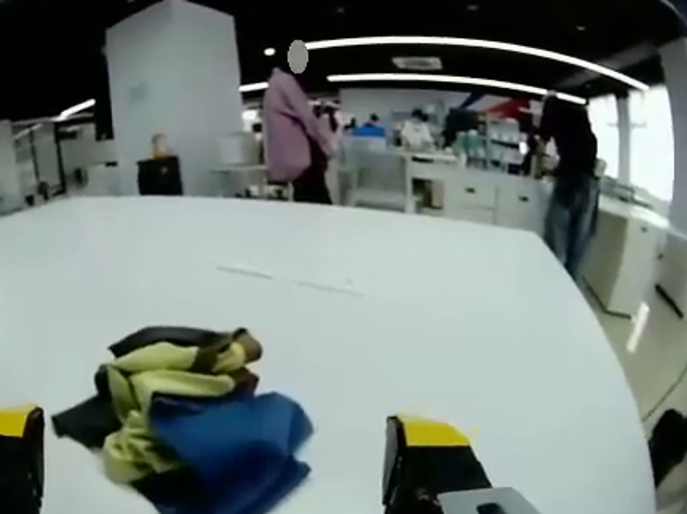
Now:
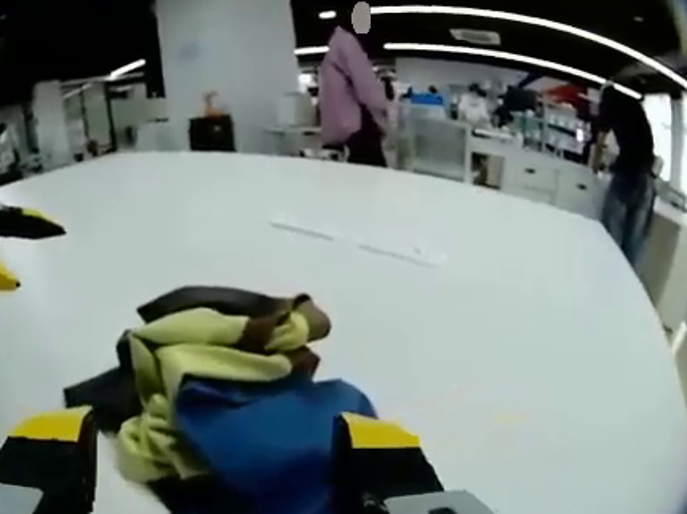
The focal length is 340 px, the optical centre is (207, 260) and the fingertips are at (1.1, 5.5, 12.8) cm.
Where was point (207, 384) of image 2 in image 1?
[171, 399]
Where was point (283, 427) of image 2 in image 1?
[233, 427]
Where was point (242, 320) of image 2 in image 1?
[193, 349]
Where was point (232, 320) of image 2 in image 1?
[185, 350]
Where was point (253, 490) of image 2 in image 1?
[214, 477]
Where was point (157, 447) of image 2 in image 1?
[136, 450]
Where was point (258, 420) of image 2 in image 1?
[213, 423]
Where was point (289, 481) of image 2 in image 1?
[241, 467]
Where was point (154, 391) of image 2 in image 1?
[130, 409]
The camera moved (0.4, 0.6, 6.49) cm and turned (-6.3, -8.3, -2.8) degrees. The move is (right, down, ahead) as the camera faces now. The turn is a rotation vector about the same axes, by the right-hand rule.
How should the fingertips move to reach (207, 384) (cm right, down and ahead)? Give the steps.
Same point in image 1: (171, 399)
Lens distortion: too large to triangulate
Depth by eye ≈ 17.9 cm
Right of the camera ≈ 0.0 cm
Down from the camera ≈ 6.9 cm
From the fingertips = (right, down, depth) - fingertips = (0.0, 6.9, 17.9) - (1.1, 5.5, 12.8) = (-1.1, 1.4, 5.1) cm
Between the fingers? no
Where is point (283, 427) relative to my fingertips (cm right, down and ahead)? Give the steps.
Same point in image 1: (233, 427)
Lens distortion: large, but it mostly cancels out here
Without the rotation = (233, 427) rotated by (6.3, 8.3, 2.8) degrees = (274, 388)
Shift in y = 388 - 427 = -39 px
Pixels from centre = 388 - 260 = 128 px
Depth = (focal length * move down - pixels from centre * move ahead) / shift = (340 * 0.6 - 128 * 6.49) / (-39) = (204 - 830.72) / (-39) = -626.72 / (-39) = 16.1 cm
Right of the camera ≈ 4.0 cm
Down from the camera ≈ 8.8 cm
From the fingertips = (right, down, depth) - fingertips = (4.0, 8.8, 16.1) - (1.1, 5.5, 12.8) = (2.9, 3.3, 3.3) cm
Between the fingers? no
